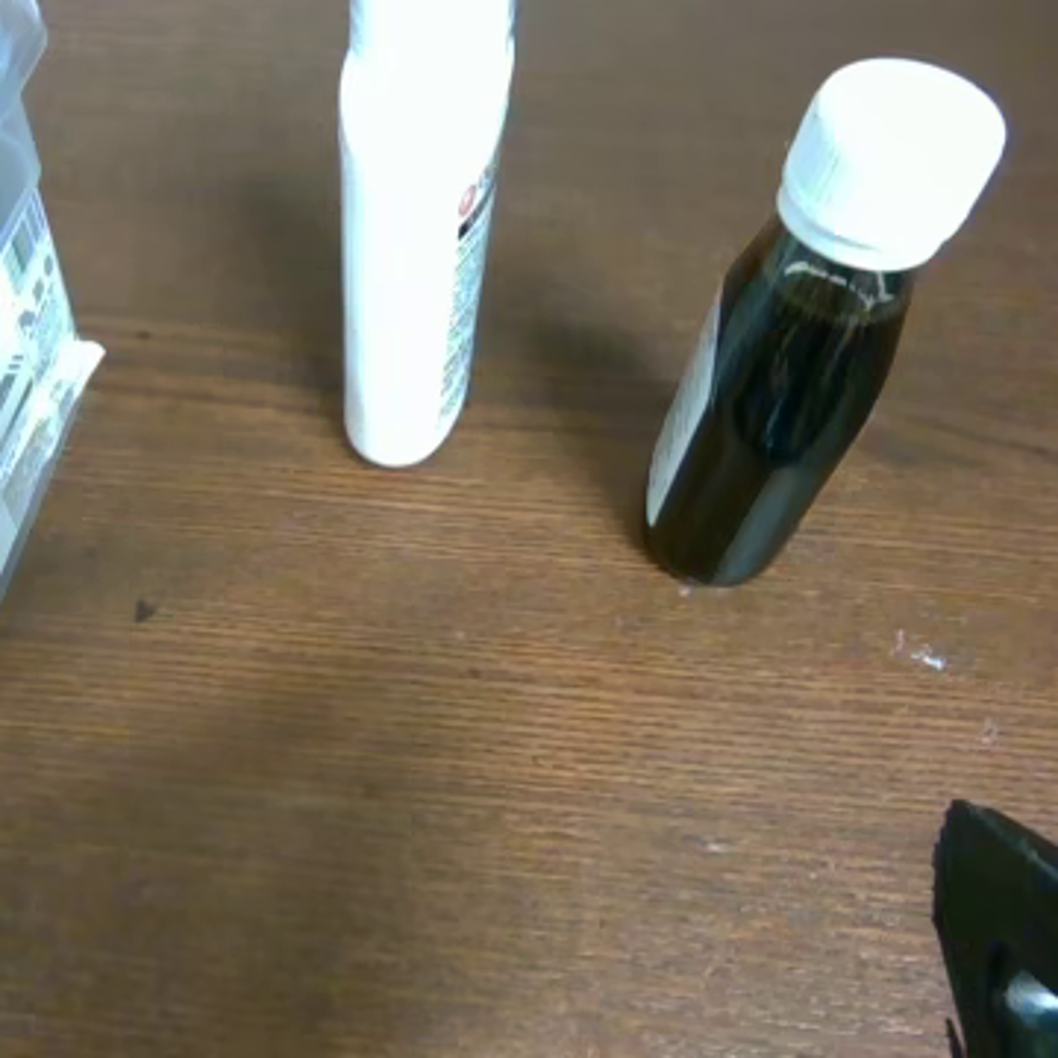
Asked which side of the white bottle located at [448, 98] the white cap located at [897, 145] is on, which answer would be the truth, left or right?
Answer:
right
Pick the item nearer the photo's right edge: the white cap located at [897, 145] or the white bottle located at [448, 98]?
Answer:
the white cap
